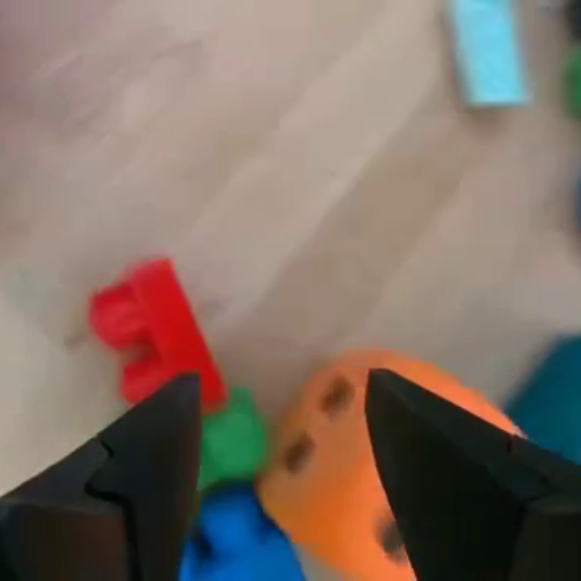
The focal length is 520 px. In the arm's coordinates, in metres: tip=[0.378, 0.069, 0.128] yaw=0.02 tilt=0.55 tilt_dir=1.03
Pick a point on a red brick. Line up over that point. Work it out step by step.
Red brick: pixel (155, 328)
Spot straight below the gripper: (167, 369)
Gap right in the picture ≈ -0.011 m
Gap up in the picture ≈ 0.016 m
Picture right, in the arm's axes = (cos(yaw), sin(yaw)) = (cos(0.02), sin(0.02)) = (1.000, 0.020)
Picture up, in the arm's axes = (-sin(yaw), cos(yaw)) = (-0.020, 1.000)
Move = gap right * picture right + gap up * picture up = -0.011 * (1.000, 0.020) + 0.016 * (-0.020, 1.000) = (-0.011, 0.016) m
Target = tip + move = (0.378, 0.069) + (-0.011, 0.016) = (0.367, 0.085) m
Length of the move = sqrt((-0.011)^2 + 0.016^2) = 0.019 m
Lined up to begin with (within 0.02 m)? 0.019 < 0.02, so yes
